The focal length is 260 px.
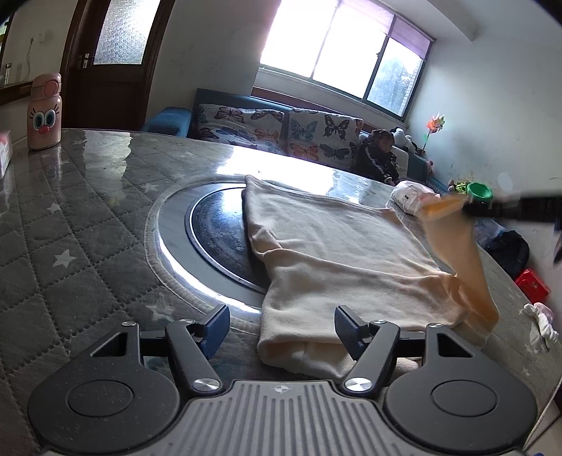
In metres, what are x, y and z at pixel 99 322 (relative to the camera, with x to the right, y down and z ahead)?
(-0.123, 0.051, 0.139)

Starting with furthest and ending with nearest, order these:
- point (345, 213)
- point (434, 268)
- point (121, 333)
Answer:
1. point (345, 213)
2. point (434, 268)
3. point (121, 333)

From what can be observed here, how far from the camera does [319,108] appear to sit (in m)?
2.196

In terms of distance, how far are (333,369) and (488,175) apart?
2.594m

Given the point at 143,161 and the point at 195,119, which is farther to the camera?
the point at 195,119

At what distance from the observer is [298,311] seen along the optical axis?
0.623 ft

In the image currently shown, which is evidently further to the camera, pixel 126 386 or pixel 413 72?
pixel 413 72

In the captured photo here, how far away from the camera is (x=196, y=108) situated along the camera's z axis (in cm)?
154.5

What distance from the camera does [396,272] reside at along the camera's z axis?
0.994 feet

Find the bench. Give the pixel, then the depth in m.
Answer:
(167, 121), 1.085 m

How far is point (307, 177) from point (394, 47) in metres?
3.120

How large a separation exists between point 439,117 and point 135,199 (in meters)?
2.850

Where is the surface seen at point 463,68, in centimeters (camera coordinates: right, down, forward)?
(201.5, -198.3, 184.2)

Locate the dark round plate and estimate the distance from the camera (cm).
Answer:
[218, 232], 27.4 cm

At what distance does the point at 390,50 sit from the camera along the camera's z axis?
225.6 cm

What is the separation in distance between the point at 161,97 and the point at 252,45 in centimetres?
77.6

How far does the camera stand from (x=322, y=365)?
15.7 cm

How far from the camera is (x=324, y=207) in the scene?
40.9 cm

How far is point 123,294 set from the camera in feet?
0.542
